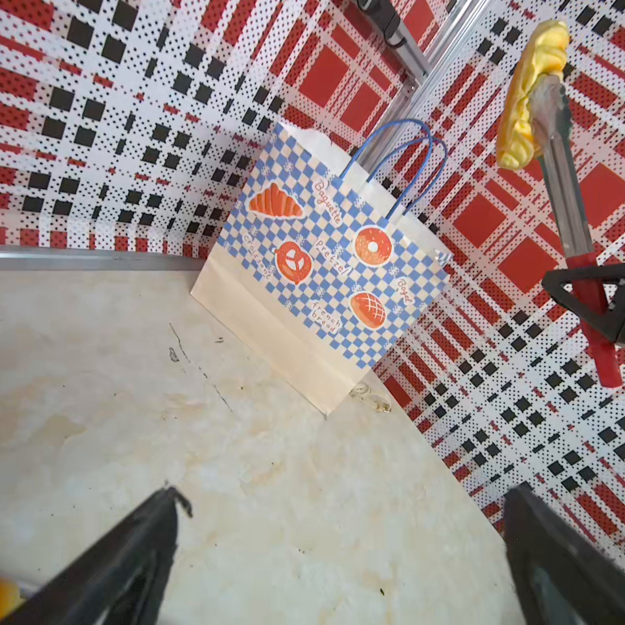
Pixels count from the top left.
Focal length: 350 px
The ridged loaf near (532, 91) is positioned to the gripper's right.
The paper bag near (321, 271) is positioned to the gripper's left.
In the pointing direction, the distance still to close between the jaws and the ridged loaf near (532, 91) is 12.9 in.
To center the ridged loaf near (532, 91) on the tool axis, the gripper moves 7.5 in to the right and 4.4 in up.
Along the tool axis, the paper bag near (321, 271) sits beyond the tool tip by 14.7 in.
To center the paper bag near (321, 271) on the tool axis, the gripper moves 0.8 in to the left and 3.1 in down.
